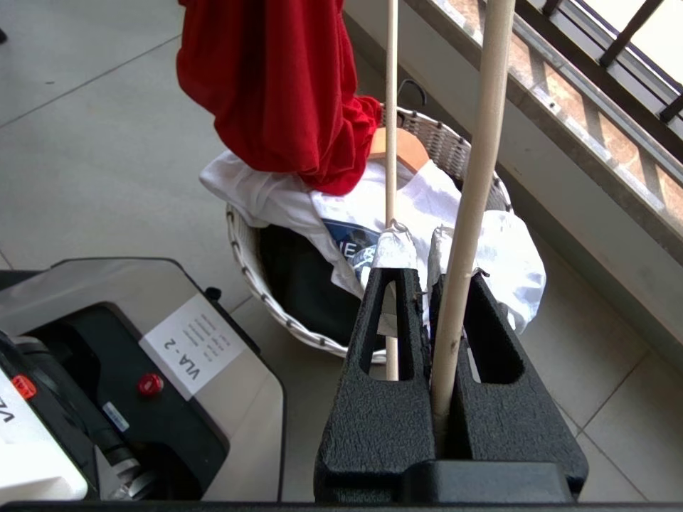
[INFO] depth to point x=653, y=124: 659 millimeters
[INFO] farther object (point x=178, y=310 | point x=672, y=385): Point x=672, y=385
[INFO] point x=155, y=156 z distance from camera: 961 millimeters
